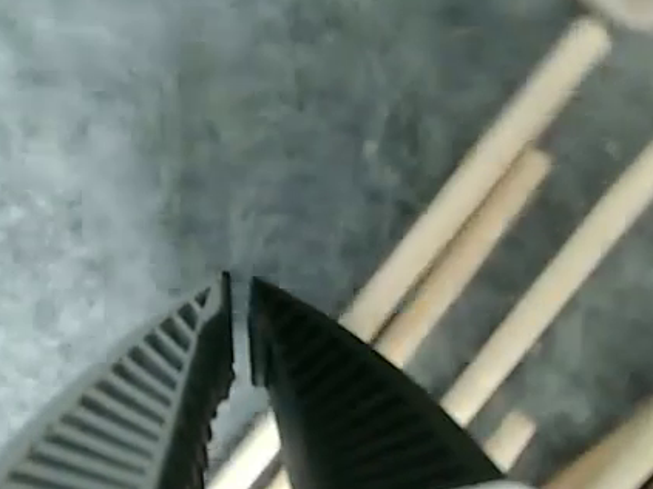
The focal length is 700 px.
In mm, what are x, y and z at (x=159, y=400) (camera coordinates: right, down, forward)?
(-23, 22, 97)

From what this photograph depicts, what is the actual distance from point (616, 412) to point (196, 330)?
0.267ft

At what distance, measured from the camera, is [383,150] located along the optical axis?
0.13m

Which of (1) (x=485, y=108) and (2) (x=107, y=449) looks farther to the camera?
(1) (x=485, y=108)

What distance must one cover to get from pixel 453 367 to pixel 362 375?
3.5 centimetres

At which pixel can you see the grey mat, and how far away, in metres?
(10, 76), 0.124 metres

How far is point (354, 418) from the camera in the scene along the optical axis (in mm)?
96

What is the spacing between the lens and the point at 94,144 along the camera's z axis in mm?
127

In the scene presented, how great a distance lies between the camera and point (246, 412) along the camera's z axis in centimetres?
13.5

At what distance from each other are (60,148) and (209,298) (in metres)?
0.04

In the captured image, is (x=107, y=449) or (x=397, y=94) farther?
(x=397, y=94)

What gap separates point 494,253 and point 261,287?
0.140 feet

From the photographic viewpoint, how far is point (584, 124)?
0.399 feet

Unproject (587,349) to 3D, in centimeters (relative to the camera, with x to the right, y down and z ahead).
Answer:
(4.8, 1.9, 13.3)

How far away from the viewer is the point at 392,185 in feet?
0.42

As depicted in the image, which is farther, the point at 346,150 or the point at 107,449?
the point at 346,150

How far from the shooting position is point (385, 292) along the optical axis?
0.410ft

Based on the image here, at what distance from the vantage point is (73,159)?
5.02 inches
